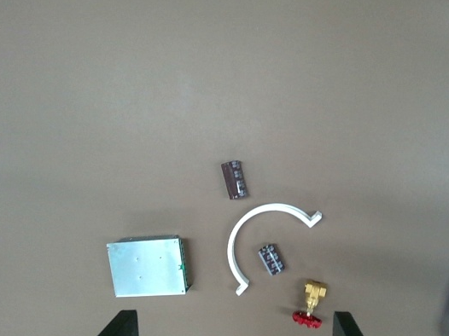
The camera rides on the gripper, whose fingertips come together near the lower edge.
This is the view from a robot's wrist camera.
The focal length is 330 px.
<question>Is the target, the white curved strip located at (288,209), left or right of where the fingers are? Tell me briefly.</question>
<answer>Hmm, right.</answer>
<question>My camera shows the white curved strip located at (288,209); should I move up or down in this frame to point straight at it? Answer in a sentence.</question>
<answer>Go up to aim at the white curved strip located at (288,209).</answer>
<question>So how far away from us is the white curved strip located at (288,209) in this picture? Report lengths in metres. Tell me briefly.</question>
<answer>Roughly 0.55 m from the viewpoint.</answer>
